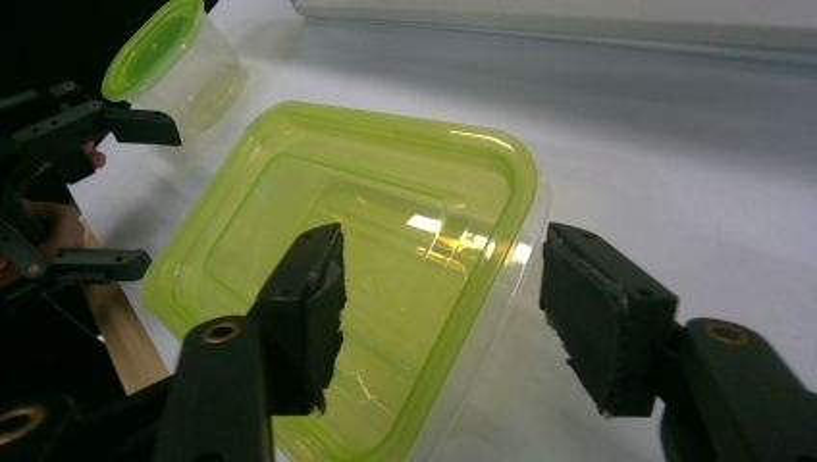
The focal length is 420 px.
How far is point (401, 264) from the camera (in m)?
0.19
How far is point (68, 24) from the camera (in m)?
0.91
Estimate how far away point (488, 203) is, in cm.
18.0
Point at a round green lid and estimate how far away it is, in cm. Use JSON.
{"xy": [155, 49], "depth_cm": 31.5}
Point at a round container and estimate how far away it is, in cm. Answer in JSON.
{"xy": [178, 72], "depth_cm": 29.9}
